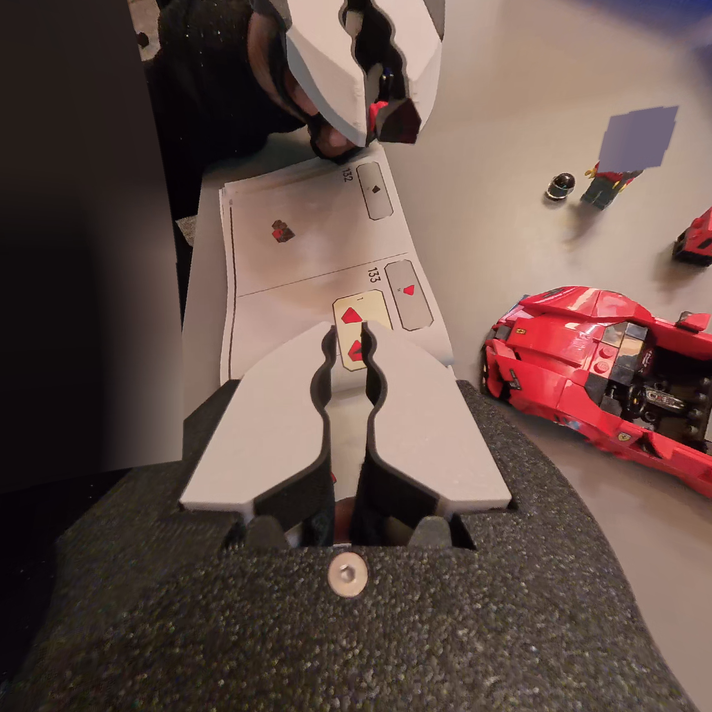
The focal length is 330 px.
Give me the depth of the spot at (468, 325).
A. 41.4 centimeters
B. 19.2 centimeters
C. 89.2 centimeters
B. 19.2 centimeters
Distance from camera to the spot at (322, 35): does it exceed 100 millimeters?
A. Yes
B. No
A. Yes
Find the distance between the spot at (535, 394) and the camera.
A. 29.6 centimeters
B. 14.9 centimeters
B. 14.9 centimeters
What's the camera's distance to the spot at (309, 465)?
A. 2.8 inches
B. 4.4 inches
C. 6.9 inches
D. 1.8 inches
A. 2.8 inches
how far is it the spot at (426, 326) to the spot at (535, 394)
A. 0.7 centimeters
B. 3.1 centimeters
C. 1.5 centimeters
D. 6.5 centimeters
D. 6.5 centimeters
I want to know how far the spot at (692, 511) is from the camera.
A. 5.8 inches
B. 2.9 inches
A. 5.8 inches
